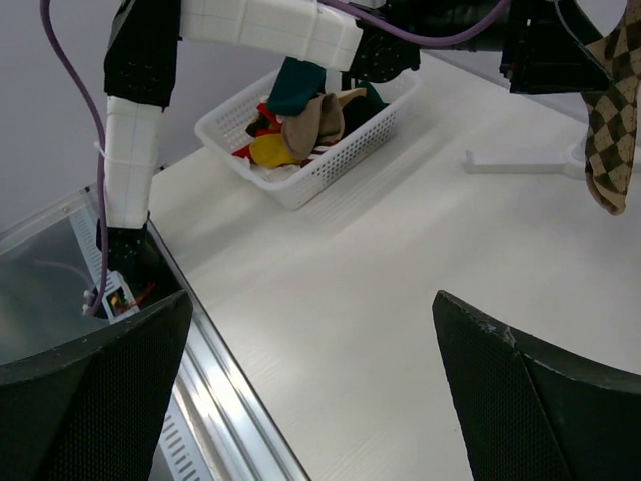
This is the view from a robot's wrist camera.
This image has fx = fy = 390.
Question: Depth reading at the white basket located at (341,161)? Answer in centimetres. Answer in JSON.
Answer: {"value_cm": 65.3}

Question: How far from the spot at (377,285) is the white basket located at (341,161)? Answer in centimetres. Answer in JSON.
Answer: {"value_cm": 21.9}

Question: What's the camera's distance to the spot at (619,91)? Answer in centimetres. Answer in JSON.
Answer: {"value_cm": 38.7}

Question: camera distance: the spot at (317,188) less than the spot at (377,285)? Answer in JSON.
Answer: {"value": false}

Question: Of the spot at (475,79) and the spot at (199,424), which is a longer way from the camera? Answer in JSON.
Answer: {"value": "spot at (475,79)"}

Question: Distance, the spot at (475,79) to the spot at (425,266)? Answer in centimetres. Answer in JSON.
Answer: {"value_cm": 47.5}

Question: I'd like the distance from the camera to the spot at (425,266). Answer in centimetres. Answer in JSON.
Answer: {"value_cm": 57.1}

